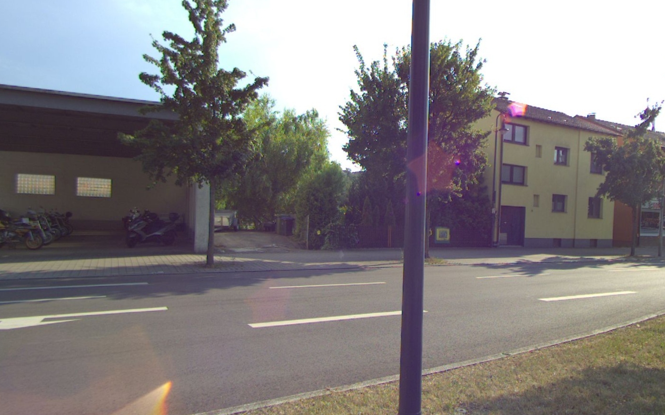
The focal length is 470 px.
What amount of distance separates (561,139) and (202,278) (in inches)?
931

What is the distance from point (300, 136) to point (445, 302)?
21.2 m

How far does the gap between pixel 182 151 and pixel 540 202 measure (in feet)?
66.9

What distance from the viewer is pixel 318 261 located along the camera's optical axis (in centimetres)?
1551

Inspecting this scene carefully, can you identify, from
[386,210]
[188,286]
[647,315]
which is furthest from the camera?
[386,210]

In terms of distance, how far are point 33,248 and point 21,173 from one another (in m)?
19.1

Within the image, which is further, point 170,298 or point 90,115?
point 90,115

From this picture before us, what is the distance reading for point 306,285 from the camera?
407 inches

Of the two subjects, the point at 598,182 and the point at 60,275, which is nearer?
the point at 60,275

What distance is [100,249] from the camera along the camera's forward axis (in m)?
16.9

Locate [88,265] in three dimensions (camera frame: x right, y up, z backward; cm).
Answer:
(-654, -152, -1327)

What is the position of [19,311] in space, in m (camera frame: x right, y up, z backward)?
(-4.68, -1.52, -7.48)

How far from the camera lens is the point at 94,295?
28.8 ft

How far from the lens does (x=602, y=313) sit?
718cm

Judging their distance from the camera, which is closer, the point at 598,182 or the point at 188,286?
the point at 188,286

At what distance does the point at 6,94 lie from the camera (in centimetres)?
1555

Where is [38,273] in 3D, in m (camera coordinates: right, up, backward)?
(-6.97, -1.53, -11.85)

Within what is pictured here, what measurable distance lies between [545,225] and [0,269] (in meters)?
25.2

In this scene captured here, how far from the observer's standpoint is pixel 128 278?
445 inches

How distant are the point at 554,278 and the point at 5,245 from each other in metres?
18.4

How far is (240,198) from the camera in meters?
28.8

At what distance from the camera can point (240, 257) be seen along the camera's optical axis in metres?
15.8

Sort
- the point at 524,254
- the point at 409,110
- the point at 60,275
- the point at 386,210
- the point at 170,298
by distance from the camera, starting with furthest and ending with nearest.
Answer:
the point at 386,210 → the point at 524,254 → the point at 60,275 → the point at 170,298 → the point at 409,110
